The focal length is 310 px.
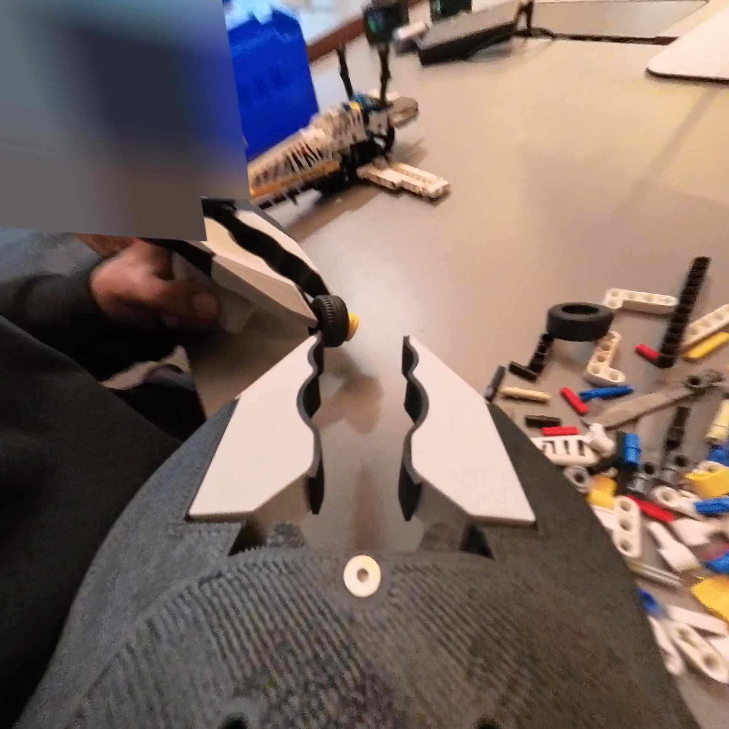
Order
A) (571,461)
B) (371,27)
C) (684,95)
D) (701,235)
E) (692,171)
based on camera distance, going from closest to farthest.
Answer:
(571,461)
(701,235)
(692,171)
(684,95)
(371,27)

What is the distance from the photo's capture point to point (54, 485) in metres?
0.163

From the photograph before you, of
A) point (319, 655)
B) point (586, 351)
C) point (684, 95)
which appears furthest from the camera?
point (684, 95)

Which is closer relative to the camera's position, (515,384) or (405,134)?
(515,384)

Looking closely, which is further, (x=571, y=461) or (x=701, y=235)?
(x=701, y=235)

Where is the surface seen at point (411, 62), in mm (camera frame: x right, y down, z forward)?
(75, -481, 487)

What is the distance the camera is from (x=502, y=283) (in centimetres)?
21.5

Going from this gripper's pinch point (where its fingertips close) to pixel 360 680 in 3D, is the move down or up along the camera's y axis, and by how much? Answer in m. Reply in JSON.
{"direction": "down", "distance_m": 0.056}

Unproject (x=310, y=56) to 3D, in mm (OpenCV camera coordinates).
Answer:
(-110, -623, 619)

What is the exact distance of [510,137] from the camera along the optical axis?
309 millimetres

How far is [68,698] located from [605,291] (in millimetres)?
260

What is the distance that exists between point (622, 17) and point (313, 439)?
0.643m

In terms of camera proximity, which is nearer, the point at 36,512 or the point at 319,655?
the point at 319,655

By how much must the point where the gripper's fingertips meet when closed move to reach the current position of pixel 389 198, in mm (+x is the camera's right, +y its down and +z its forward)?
(25, -152, 153)

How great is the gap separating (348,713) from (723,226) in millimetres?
309

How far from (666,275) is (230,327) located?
0.277 meters

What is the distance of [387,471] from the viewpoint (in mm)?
169

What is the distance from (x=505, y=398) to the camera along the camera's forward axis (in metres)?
0.173

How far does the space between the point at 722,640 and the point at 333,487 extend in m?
0.156

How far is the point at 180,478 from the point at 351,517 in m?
0.112

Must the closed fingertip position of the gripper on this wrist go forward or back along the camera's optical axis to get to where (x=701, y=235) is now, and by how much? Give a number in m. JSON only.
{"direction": "forward", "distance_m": 0.043}

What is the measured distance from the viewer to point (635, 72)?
1.027ft

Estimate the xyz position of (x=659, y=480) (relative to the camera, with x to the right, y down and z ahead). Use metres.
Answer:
(0.126, 0.050, 0.131)

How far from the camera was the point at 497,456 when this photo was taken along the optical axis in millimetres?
75

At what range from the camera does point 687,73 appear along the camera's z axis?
0.927ft

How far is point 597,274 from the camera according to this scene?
0.200 metres

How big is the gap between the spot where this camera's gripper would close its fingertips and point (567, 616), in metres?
0.123
